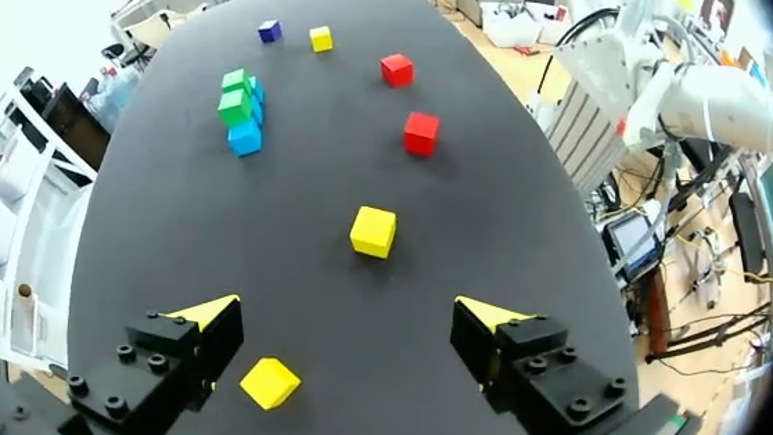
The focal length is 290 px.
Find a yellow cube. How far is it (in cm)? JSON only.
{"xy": [374, 226], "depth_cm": 23.5}
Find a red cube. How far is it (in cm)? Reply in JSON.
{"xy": [420, 132], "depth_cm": 27.7}
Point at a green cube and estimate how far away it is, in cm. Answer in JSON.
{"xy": [236, 108], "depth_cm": 30.2}
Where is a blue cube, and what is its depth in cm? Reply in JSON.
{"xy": [244, 139], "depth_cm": 31.8}
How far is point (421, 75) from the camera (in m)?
0.367
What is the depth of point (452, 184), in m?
0.276
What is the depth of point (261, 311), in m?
0.240
